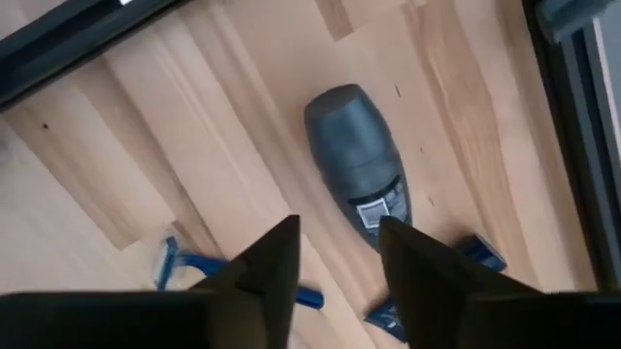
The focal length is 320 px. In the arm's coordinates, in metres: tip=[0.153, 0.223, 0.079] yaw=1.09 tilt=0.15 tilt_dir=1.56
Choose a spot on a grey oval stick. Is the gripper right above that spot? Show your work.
Grey oval stick: at (358, 165)
Where the gripper would land: (309, 167)
Offset right in the image ≈ 0.020 m
Offset up in the image ≈ 0.011 m
Image right, in the arm's axes = (cos(yaw), sin(yaw)) = (cos(1.09), sin(1.09)) = (0.462, 0.887)
Image up, in the arm's axes = (-sin(yaw), cos(yaw)) = (-0.887, 0.462)
Move = offset right × image right + offset up × image up = 0.020 × (0.462, 0.887) + 0.011 × (-0.887, 0.462) = (-0.001, 0.023) m
New position = tip + move = (0.153, 0.223) + (-0.001, 0.023) = (0.152, 0.246) m
Length of the move = √((-0.001)² + 0.023²) = 0.023 m
Lined up (within 0.02 m)? 0.023 ≥ 0.02, so no
